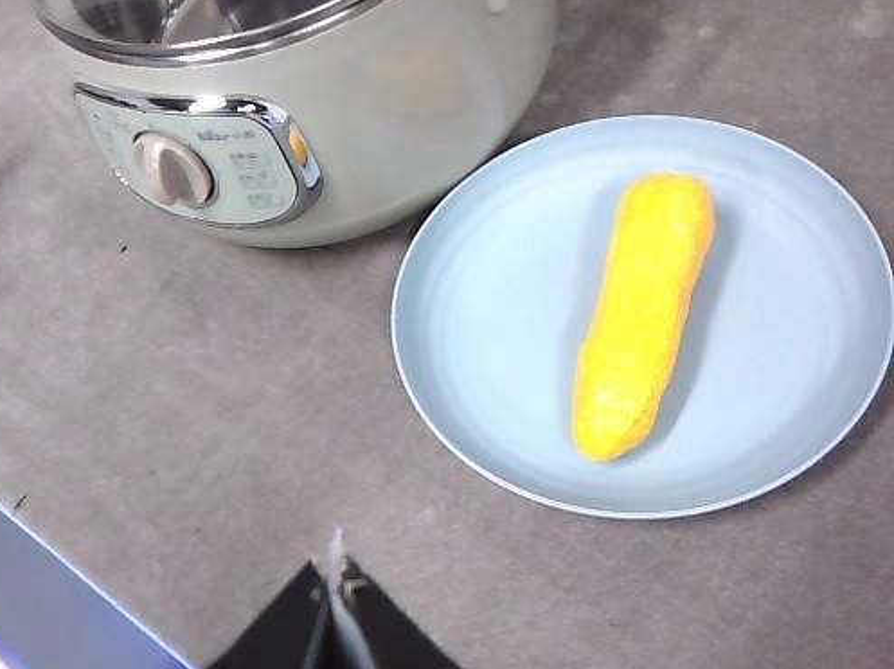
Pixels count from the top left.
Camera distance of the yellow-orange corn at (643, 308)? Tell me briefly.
Looks like 32.6 centimeters.
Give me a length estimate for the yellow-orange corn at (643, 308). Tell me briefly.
Estimated 12.9 centimeters.
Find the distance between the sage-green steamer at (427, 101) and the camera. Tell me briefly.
Approximately 34.6 centimeters.
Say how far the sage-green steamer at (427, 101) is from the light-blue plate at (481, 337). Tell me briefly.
~10.5 centimeters
